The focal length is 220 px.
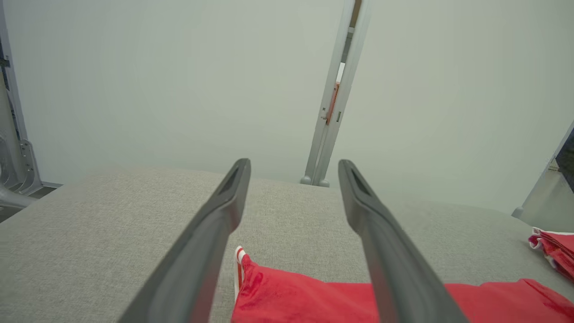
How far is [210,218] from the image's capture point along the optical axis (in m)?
0.072

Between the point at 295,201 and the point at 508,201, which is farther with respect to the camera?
the point at 508,201

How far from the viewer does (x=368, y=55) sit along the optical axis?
67.9 cm

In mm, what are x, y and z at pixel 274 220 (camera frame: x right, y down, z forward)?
(-21, 108, 359)

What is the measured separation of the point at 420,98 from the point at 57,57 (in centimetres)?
117.6

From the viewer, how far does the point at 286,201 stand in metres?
0.421

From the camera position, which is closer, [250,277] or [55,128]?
[250,277]

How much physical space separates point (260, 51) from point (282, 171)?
1.361 feet

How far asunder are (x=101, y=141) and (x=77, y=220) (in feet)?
1.937

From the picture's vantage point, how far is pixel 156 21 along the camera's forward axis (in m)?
0.621

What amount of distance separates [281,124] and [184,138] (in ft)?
1.119

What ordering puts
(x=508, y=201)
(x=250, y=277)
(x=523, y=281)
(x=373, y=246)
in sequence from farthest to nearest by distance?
(x=508, y=201) > (x=523, y=281) > (x=250, y=277) > (x=373, y=246)

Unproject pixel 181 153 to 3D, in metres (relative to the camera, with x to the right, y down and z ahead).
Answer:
(-0.372, -0.004, 0.774)

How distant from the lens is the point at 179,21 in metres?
0.625

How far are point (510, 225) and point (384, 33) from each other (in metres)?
0.613

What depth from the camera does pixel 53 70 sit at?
0.650 m

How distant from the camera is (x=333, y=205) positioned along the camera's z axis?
43.6 centimetres

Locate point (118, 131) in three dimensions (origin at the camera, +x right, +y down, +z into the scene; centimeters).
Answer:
(-57.7, -7.7, 73.4)

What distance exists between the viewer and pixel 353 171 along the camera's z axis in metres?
0.098

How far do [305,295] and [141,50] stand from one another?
778mm

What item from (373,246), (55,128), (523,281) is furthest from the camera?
(55,128)

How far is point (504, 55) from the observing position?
692 millimetres

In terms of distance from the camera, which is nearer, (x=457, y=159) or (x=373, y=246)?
(x=373, y=246)
